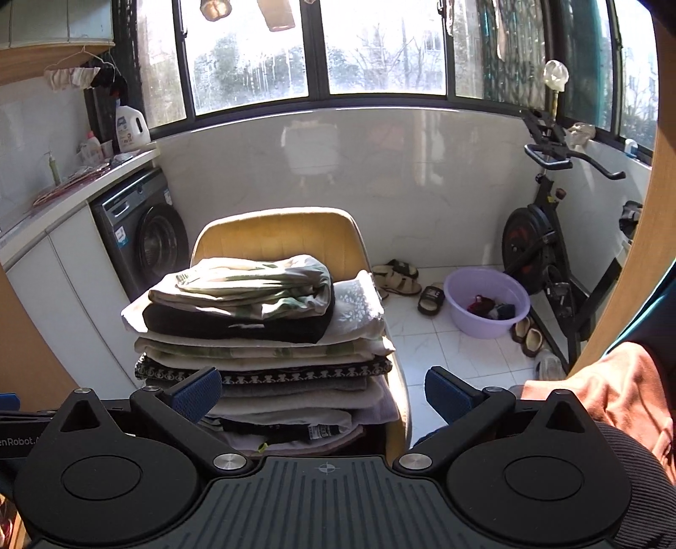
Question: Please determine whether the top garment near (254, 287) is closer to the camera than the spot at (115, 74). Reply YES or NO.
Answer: YES

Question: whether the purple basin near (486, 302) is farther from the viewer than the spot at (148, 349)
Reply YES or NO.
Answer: YES

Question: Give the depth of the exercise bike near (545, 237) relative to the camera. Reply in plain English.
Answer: By my estimate, the exercise bike near (545, 237) is 1.192m from the camera.

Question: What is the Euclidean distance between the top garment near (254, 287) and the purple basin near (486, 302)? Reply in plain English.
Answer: Straight-line distance, the top garment near (254, 287) to the purple basin near (486, 302): 1.532m.

